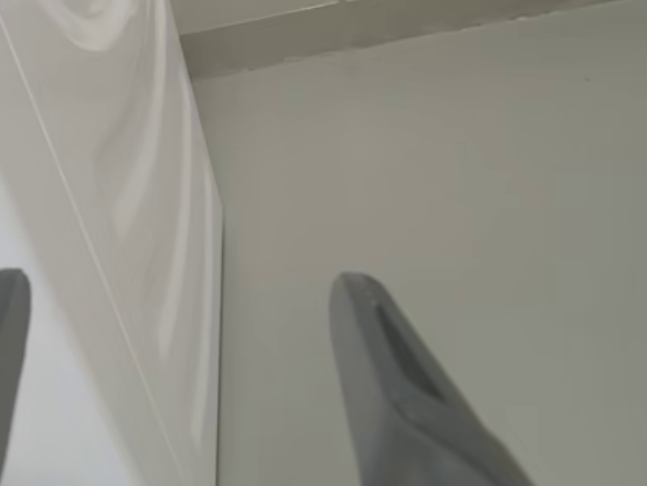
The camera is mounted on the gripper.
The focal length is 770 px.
Q: what is distance of the point at <143, 182> to the camera
Tell me briefly.
A: About 464 millimetres.
Q: Work out whether the point at <517, 305> or the point at <264, 106> is the more distant one. Tell me briefly.
A: My answer is the point at <264, 106>.
Q: Tell me how far into the scene the point at <217, 382> sits, measured from the camera. Tell me briefly.
A: The point at <217, 382> sits about 632 millimetres away.
Q: what depth is the point at <121, 364> at
Tell me briefly.
A: That's 367 millimetres.
Q: What is the Euclidean distance between the point at <264, 106> and the point at <517, 305>? Tell me briefly.
A: The distance is about 462 millimetres.
Q: Work out how far the point at <630, 381> is from the camera's viewpoint. Tell me briefly.
A: That's 621 millimetres.
Q: Please give distance of the point at <630, 381> from the point at <121, 364>. Tell me briefly.
A: I get 410 millimetres.
